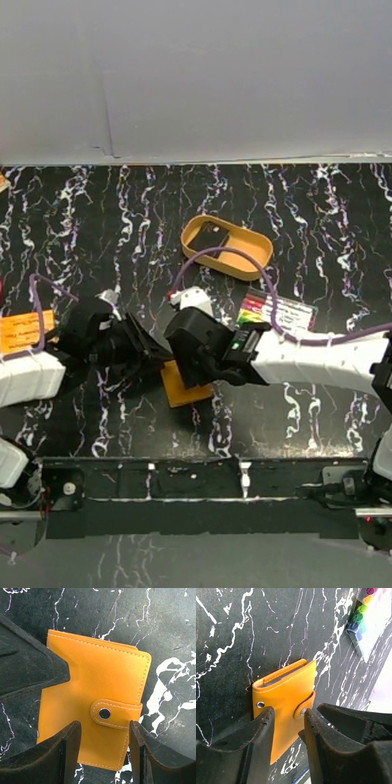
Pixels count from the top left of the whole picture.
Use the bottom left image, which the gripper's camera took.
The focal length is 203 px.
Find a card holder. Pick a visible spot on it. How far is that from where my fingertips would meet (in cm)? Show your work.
Where the fingertips would meet: at (103, 725), depth: about 14.9 cm
Card holder: at (98, 690), depth: about 15.6 cm
Ahead = object depth - fingertip depth = 15.6 - 14.9 = 0.7 cm
Right of the fingertips: about -0.4 cm
Down from the fingertips: about -2.6 cm
Distance = sqrt(ahead^2 + right^2 + down^2) = sqrt(0.7^2 + (-0.4)^2 + (-2.6)^2) = 2.7 cm
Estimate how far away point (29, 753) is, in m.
0.084
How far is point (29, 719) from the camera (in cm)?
18.5
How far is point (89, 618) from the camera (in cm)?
15.6
